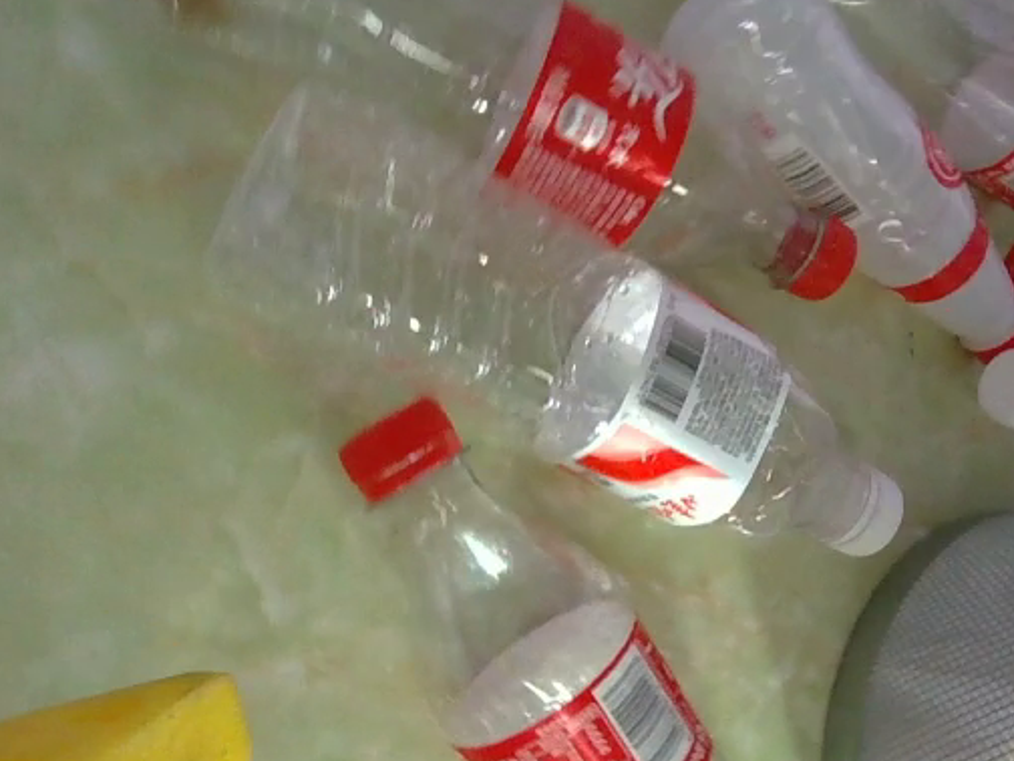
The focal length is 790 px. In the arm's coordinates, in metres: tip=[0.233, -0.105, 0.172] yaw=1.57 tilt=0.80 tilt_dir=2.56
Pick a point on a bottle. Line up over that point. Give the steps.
Bottle: pixel (363, 234)
Going straight down, the gripper lands at: (370, 580)
Offset right in the image: about -0.018 m
Offset up in the image: about 0.085 m
Image right, in the arm's axes = (cos(yaw), sin(yaw)) = (cos(1.57), sin(1.57)) = (0.001, 1.000)
Image up, in the arm's axes = (-sin(yaw), cos(yaw)) = (-1.000, 0.001)
Move = offset right * image right + offset up * image up = -0.018 * (0.001, 1.000) + 0.085 * (-1.000, 0.001) = (-0.085, -0.018) m
Target = tip + move = (0.233, -0.105) + (-0.085, -0.018) = (0.148, -0.123) m
Distance to move = sqrt((-0.085)^2 + (-0.018)^2) = 0.087 m
Lined up before moving (within 0.02 m)? 0.087 >= 0.02, so no
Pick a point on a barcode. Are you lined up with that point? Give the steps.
Barcode: pixel (630, 693)
Going straight down, the gripper lands at: (370, 580)
Offset right in the image: about 0.056 m
Offset up in the image: about -0.027 m
Image right, in the arm's axes = (cos(yaw), sin(yaw)) = (cos(1.57), sin(1.57)) = (0.001, 1.000)
Image up, in the arm's axes = (-sin(yaw), cos(yaw)) = (-1.000, 0.001)
Move = offset right * image right + offset up * image up = 0.056 * (0.001, 1.000) + (-0.027) * (-1.000, 0.001) = (0.027, 0.056) m
Target = tip + move = (0.233, -0.105) + (0.027, 0.056) = (0.260, -0.049) m
Distance to move = sqrt(0.027^2 + 0.056^2) = 0.062 m
Lined up (within 0.02 m)? 0.062 >= 0.02, so no
